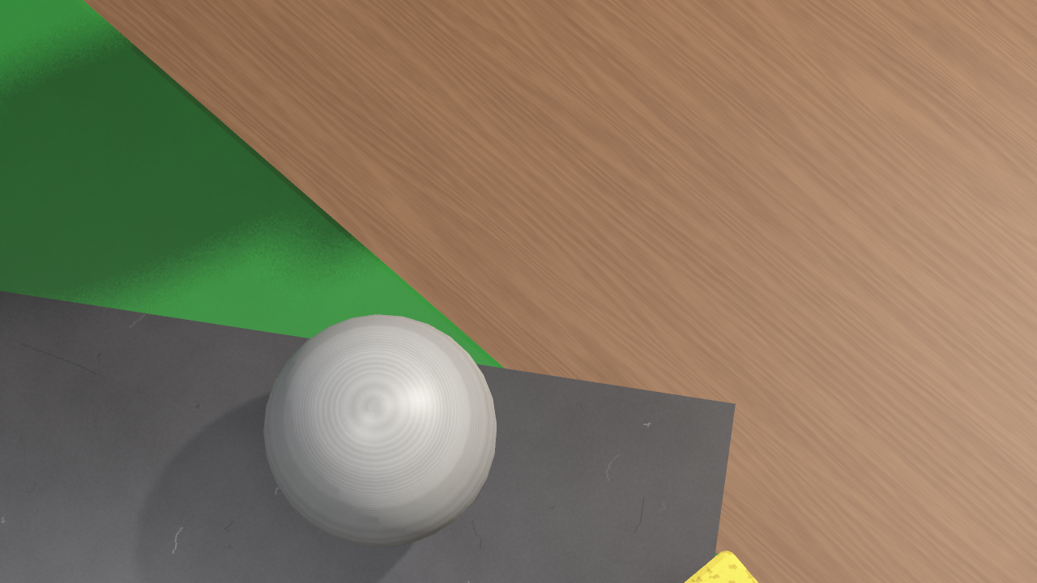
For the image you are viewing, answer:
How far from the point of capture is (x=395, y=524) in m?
0.65

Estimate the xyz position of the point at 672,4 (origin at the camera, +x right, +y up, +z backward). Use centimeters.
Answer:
(9.4, 17.7, -143.6)

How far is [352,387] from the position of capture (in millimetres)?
641

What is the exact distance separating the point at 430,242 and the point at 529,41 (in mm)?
141

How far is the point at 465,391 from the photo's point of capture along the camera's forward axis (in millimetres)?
652

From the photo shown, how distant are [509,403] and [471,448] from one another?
0.191 ft

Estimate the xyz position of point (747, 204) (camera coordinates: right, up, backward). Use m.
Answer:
(0.138, 0.052, -1.404)

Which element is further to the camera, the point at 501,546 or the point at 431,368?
the point at 501,546

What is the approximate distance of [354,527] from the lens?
2.134 ft

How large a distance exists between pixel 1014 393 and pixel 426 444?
0.80 metres

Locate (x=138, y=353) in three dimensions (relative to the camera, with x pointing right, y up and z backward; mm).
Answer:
(-116, -19, -710)

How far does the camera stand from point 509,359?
1379mm

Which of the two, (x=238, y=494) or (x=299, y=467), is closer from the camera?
(x=299, y=467)

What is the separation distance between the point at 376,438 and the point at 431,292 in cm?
75.3

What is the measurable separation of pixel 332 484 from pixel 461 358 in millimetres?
52

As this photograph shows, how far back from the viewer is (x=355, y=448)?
638 mm

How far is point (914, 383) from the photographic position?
1.38 m

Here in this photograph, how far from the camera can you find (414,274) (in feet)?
4.57

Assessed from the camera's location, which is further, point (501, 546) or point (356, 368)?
point (501, 546)

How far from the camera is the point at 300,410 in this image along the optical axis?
645mm

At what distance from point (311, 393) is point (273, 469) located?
30mm
